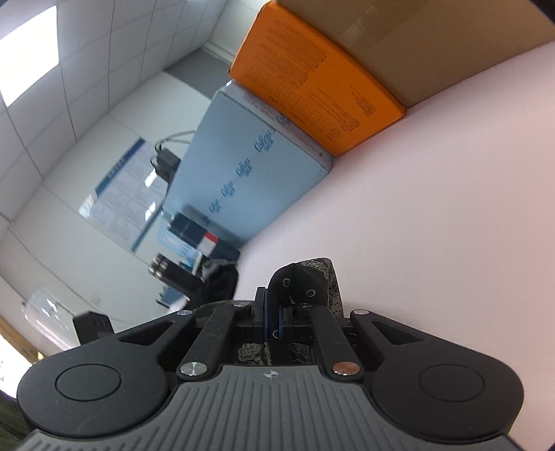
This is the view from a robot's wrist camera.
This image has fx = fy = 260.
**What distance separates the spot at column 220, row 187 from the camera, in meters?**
~0.626 meters

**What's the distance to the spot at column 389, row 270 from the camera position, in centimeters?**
~22.7 centimeters

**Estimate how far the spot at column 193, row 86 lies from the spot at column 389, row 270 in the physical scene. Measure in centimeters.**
~374.8 centimeters

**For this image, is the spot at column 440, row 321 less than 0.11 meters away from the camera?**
no

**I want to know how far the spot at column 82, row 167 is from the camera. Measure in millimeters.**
~2376 millimeters

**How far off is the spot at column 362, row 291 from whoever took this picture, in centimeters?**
~24.3 centimeters

